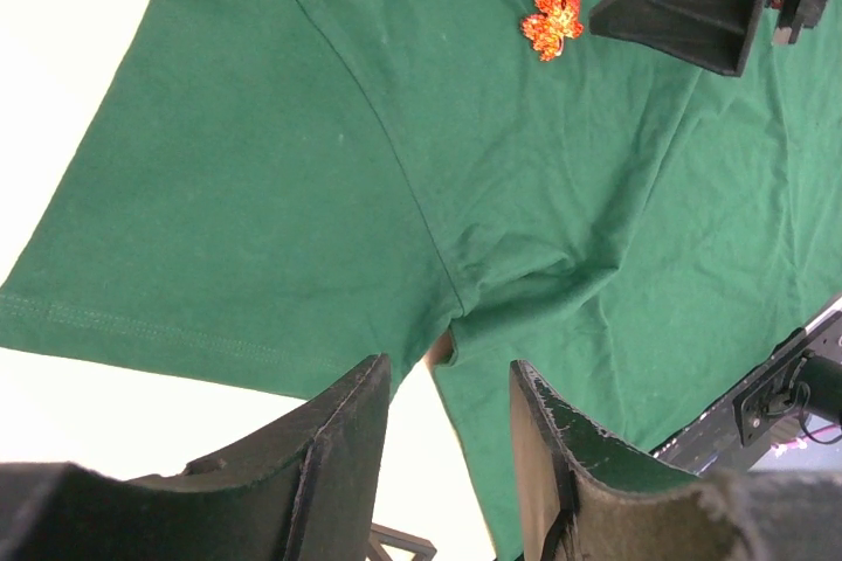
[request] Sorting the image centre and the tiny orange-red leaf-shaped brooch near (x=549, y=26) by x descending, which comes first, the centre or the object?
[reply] the object
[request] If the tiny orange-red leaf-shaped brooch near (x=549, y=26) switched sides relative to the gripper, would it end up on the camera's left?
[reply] yes
